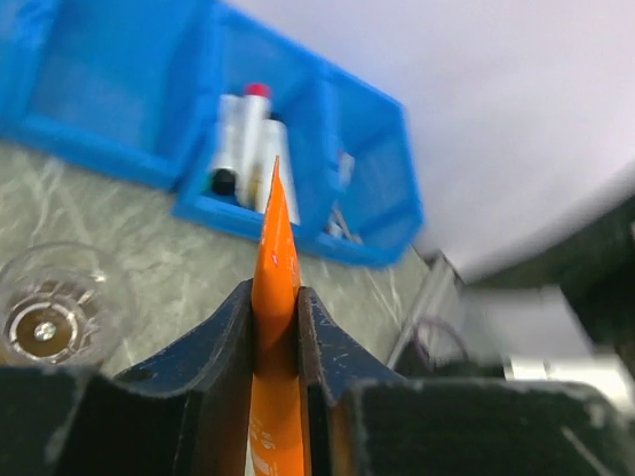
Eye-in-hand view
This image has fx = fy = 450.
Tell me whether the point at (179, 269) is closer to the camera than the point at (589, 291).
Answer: No
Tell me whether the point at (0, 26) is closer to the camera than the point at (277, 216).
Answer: No
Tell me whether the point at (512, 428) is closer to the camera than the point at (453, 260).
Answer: Yes
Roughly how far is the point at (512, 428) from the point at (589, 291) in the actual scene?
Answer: Looks like 26 cm.
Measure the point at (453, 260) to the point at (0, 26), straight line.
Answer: approx 70 cm
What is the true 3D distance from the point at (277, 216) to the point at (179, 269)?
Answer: Somewhere around 36 cm.
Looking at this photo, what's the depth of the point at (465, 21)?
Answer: 57 cm, roughly.
